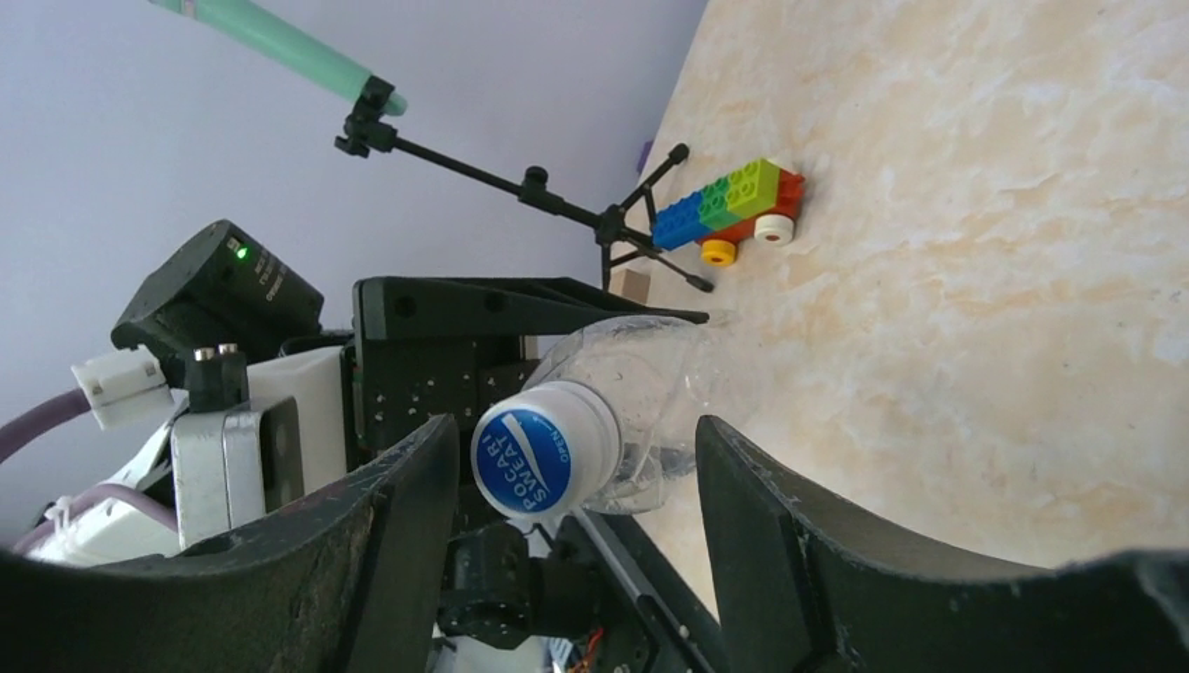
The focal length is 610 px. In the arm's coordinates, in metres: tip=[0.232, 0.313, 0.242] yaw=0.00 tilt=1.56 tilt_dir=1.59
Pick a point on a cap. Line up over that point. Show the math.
Cap: pixel (547, 449)
Where the gripper would land: (1074, 577)
Offset right in the image ~ -0.001 m
Offset up in the image ~ -0.009 m, after correcting for the viewing angle (in raw pixels, the point is above the landing spot)
Image right, in the arm's axes = (cos(yaw), sin(yaw)) = (cos(0.00), sin(0.00)) = (1.000, 0.000)
Image up, in the arm's axes = (-sin(yaw), cos(yaw)) = (0.000, 1.000)
Move = offset right * image right + offset up * image up = -0.001 * (1.000, 0.000) + (-0.009) * (0.000, 1.000) = (-0.001, -0.009) m
Target = tip + move = (0.232, 0.313) + (-0.001, -0.009) = (0.231, 0.304) m
Length of the move = sqrt((-0.001)**2 + (-0.009)**2) = 0.009 m
Lined up already (within 0.02 m)? 0.009 < 0.02, so yes
